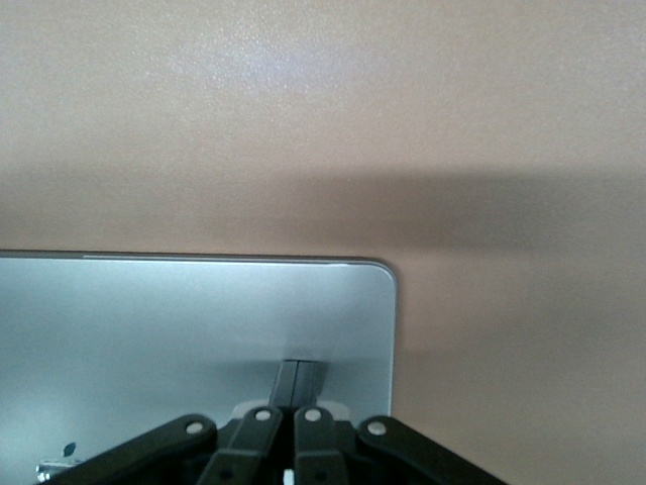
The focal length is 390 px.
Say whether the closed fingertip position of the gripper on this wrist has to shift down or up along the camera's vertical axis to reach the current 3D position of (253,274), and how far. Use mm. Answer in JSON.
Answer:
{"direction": "up", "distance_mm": 48}

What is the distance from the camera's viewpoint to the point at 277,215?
15.4 centimetres

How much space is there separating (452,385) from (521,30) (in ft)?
0.452

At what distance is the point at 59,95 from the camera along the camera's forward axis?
0.148 m

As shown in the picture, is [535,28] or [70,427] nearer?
[535,28]

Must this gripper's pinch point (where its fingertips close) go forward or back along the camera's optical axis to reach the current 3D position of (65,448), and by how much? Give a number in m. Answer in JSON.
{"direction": "forward", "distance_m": 0.020}

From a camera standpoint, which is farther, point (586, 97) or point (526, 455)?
point (526, 455)

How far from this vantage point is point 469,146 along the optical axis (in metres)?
0.141

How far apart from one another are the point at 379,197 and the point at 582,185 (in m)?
0.074

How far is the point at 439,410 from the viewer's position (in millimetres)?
171

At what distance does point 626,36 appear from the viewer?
128mm

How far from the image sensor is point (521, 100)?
0.444 ft

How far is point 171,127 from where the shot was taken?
0.486 feet

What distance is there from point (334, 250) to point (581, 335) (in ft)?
0.347

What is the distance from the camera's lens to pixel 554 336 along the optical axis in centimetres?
15.7

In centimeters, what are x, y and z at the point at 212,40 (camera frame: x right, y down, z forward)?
(-4.0, -7.3, 13.9)

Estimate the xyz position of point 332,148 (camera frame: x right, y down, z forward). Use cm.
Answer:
(0.3, -3.6, 14.5)

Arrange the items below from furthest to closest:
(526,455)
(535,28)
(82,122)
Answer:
(526,455)
(82,122)
(535,28)

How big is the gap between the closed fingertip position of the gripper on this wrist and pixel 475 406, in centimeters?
7.7

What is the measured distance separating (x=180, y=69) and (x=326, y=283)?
0.096 meters

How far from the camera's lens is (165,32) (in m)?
0.139

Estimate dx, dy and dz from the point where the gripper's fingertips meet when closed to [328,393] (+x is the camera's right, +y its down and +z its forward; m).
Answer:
(0.012, 0.003, 0.000)

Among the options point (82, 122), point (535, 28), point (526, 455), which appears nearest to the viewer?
point (535, 28)

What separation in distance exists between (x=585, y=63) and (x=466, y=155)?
48 millimetres

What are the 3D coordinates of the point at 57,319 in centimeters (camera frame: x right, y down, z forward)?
(-11.6, 3.3, 16.6)

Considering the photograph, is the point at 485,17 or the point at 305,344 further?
the point at 305,344

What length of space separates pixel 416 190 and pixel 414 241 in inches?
0.79
